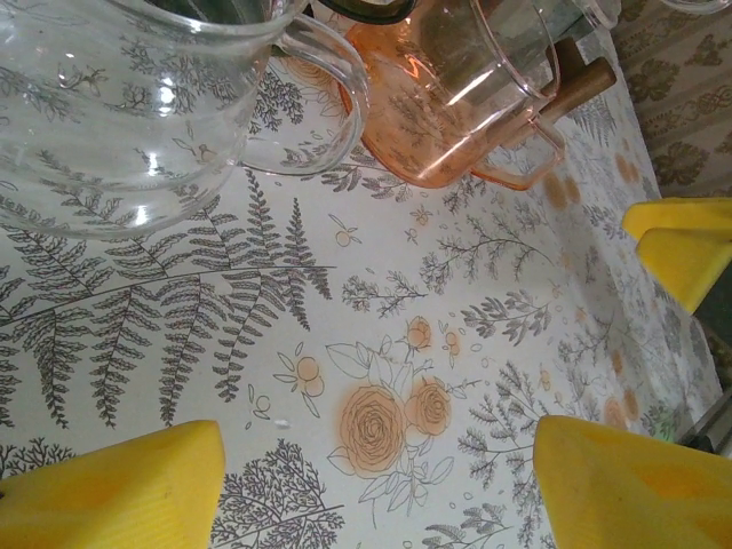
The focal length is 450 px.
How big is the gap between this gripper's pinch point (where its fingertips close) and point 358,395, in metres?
0.112

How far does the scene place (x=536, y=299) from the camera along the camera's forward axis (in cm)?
33.0

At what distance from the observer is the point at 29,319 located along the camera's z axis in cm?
13.2

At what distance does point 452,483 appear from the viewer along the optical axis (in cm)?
22.8

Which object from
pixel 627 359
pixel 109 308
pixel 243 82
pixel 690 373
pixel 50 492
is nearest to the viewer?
pixel 50 492

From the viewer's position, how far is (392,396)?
0.710 ft

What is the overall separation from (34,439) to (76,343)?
0.094 feet

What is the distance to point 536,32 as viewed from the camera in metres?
0.282

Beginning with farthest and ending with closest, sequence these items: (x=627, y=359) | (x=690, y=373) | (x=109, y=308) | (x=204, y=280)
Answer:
1. (x=690, y=373)
2. (x=627, y=359)
3. (x=204, y=280)
4. (x=109, y=308)

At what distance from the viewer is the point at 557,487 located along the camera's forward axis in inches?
3.29

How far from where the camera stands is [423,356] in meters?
0.237

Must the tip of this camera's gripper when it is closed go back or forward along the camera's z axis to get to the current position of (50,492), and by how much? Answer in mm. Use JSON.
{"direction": "back", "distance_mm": 28}

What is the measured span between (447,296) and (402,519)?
0.394 feet

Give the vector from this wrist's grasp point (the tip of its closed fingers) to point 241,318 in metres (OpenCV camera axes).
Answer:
(-0.052, -0.017, 0.082)

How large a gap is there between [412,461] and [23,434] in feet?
0.508

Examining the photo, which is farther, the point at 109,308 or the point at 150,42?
the point at 150,42

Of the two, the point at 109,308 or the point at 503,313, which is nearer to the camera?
the point at 109,308

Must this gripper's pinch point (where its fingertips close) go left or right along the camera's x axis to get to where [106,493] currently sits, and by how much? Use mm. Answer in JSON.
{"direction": "left", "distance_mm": 42}

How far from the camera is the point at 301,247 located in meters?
0.203

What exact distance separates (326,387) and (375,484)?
0.163ft

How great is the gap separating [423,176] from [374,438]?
150 mm

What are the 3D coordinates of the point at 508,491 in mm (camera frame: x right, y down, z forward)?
(80, 124, 255)

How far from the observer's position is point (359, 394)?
204mm

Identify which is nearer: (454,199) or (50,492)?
(50,492)

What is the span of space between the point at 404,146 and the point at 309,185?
0.076 metres

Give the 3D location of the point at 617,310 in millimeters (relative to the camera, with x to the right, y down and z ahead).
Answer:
(237, 34, 423)

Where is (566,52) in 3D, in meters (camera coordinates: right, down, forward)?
(0.126, -0.143, 0.284)
